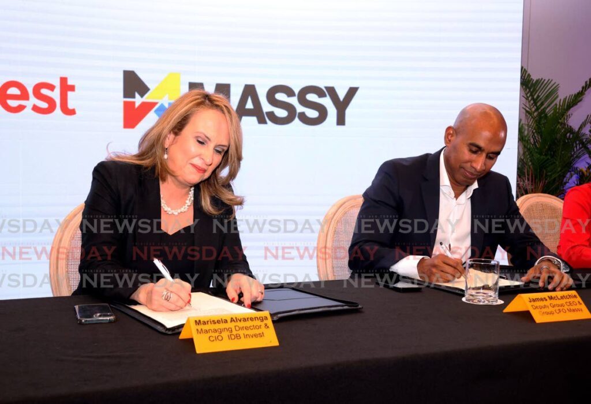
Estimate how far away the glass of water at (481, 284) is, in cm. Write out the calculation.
Edge pixels: (481, 259), (481, 304)
Actual size ≈ 12.4 cm
Size in pixels = 304 − 259 = 45 px
Focal length ≈ 550 px
Depth = focal length × actual size ÷ size in pixels = 550 × 12.4 ÷ 45 = 151.6 cm
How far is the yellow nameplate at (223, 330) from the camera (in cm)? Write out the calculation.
Edge pixels: (179, 337), (274, 328)
Actual size ≈ 18.3 cm
Size in pixels = √((274 − 179)² + (337 − 328)²) = 95 px
Depth = focal length × actual size ÷ size in pixels = 550 × 18.3 ÷ 95 = 105.9 cm
